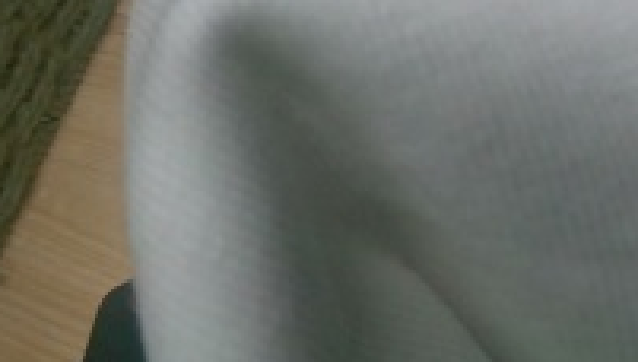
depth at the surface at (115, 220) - 196 mm.
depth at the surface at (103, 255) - 193 mm.
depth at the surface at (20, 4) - 176 mm.
